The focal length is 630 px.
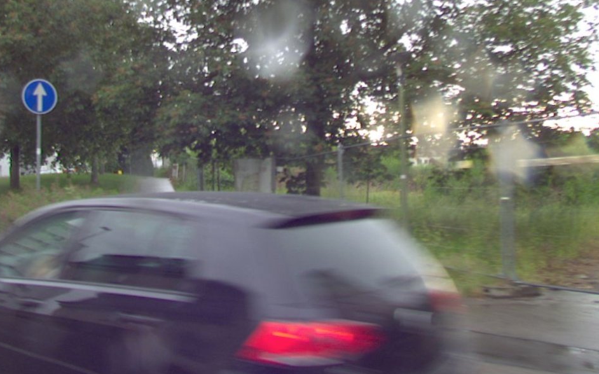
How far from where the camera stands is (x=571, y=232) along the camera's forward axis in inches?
564

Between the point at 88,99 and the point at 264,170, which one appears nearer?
the point at 264,170

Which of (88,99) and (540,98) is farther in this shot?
(88,99)

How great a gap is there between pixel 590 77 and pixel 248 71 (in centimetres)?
743

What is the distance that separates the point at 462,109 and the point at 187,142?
5.36m

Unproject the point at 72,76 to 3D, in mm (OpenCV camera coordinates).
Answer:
(-6450, -3064, 17280)

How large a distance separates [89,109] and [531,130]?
11.7 m

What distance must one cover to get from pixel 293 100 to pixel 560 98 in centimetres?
559

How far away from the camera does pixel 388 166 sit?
14.7 meters

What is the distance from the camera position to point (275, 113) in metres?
14.2

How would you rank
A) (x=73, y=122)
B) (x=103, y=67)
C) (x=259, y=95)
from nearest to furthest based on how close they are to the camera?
(x=259, y=95)
(x=73, y=122)
(x=103, y=67)

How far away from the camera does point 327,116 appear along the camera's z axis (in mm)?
14530

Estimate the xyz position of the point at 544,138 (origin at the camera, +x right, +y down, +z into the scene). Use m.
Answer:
(5.55, -1.10, 15.56)

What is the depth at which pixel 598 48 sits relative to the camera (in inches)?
658

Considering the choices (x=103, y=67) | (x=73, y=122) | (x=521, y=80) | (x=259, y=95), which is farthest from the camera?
(x=103, y=67)

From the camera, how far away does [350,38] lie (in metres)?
13.9

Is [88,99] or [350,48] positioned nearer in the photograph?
[350,48]

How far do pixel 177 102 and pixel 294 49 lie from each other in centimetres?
309

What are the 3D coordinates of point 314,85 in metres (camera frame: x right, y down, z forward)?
(0.29, -2.20, 14.31)

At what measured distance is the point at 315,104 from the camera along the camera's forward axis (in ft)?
47.9

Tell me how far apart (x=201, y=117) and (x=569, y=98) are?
8175 millimetres

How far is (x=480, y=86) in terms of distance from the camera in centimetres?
1364

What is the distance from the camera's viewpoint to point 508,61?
14.2m
